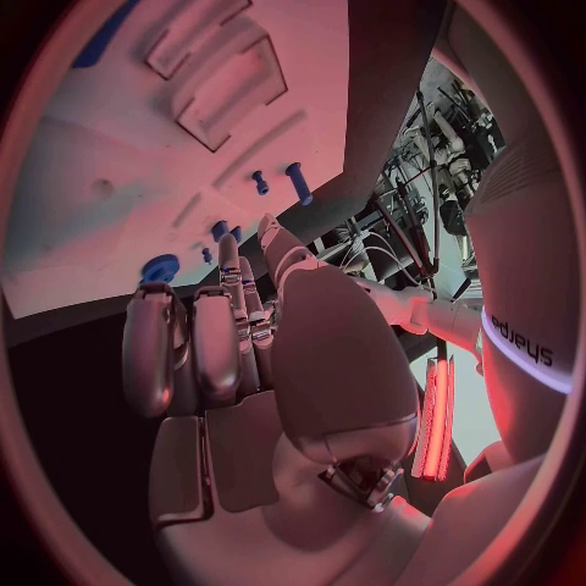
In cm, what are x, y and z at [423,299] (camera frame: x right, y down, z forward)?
(39.6, 1.9, 39.0)

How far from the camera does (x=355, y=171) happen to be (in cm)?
28.7

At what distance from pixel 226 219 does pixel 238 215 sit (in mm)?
19

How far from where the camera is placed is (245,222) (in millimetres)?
255

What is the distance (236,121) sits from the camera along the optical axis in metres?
0.091

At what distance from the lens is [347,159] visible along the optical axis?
9.21 inches

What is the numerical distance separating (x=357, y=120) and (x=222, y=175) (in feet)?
0.575

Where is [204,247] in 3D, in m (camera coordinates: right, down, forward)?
(-0.142, -0.060, 0.253)

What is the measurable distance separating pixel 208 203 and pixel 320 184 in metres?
0.197

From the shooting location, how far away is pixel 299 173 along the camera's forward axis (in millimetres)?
181

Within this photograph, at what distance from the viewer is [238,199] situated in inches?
7.61

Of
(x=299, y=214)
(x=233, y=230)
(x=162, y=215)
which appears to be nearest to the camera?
(x=162, y=215)

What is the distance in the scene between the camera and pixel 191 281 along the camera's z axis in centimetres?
34.2

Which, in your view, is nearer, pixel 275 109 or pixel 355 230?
pixel 275 109

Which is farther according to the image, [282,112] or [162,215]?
[162,215]

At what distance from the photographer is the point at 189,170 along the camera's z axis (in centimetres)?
12.0

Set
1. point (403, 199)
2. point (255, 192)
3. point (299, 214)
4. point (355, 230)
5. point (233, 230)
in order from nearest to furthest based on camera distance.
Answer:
point (255, 192)
point (233, 230)
point (299, 214)
point (403, 199)
point (355, 230)

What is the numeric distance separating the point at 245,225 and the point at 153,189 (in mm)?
165

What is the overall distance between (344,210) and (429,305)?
1.172 ft

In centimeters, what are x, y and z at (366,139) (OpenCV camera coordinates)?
(12.5, -19.4, 20.2)

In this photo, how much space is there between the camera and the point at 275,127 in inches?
4.94

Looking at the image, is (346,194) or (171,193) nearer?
(171,193)

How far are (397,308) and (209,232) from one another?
17.81 inches
